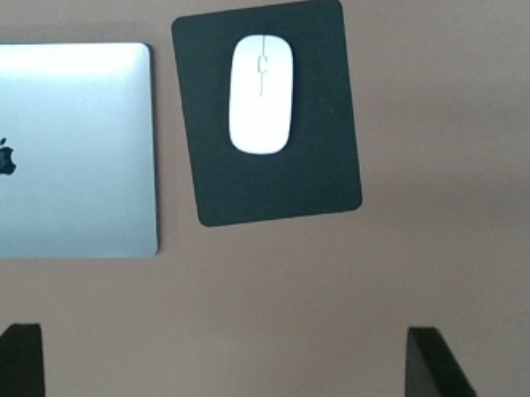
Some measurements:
What distance separates the silver laptop at pixel (11, 150) from the camera? (Unit: centimetres) Answer in a sentence.
The silver laptop at pixel (11, 150) is at a depth of 60 cm.
What distance separates the mouse at pixel (263, 58) from the camera? (Unit: centimetres) Answer in a sentence.
The mouse at pixel (263, 58) is at a depth of 58 cm.
Could a parallel gripper set to 4.3 cm close around the mouse at pixel (263, 58)?
no
How much does the mouse at pixel (263, 58) measure along its longest side? (Unit: centimetres) Answer in a sentence.
Physically, the mouse at pixel (263, 58) is about 11 cm in length.
what's the real distance the mouse at pixel (263, 58) to the silver laptop at pixel (11, 150)
(Unit: centimetres) Answer in a sentence.
The mouse at pixel (263, 58) and the silver laptop at pixel (11, 150) are 26 cm apart.
